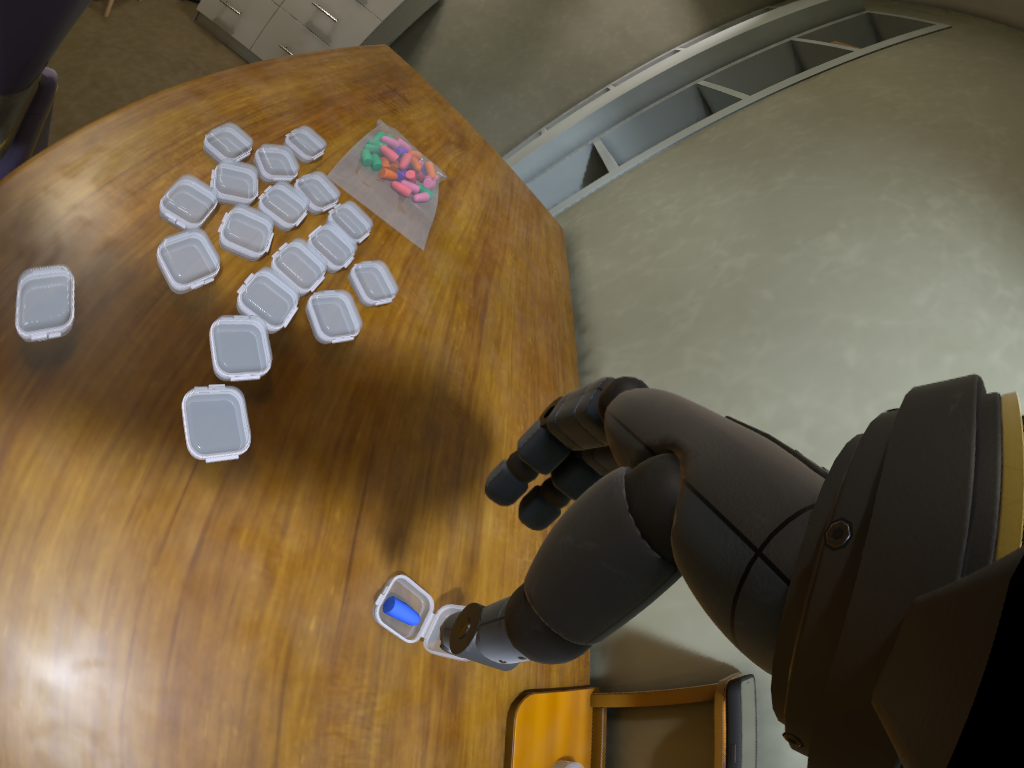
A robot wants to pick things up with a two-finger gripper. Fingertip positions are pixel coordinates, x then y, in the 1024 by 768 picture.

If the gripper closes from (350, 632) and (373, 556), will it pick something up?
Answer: No

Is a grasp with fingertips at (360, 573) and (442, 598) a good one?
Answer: No

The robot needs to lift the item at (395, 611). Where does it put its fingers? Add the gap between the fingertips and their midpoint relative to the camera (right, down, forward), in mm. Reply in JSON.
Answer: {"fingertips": [[391, 637], [406, 587]], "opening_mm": 34, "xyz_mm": [-67, 134, 198]}

